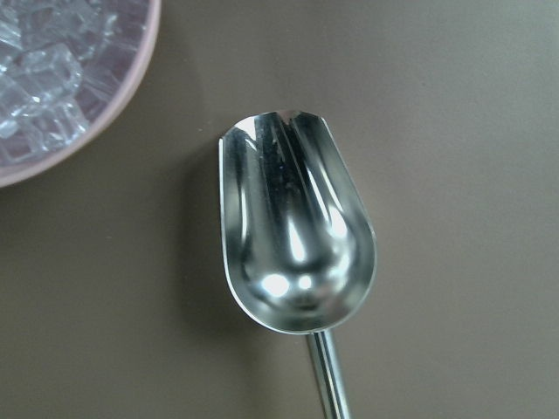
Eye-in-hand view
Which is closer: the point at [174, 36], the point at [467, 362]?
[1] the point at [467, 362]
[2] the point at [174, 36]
2
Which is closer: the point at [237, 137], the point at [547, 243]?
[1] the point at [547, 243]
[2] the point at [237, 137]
2
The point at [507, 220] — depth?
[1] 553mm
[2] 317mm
2
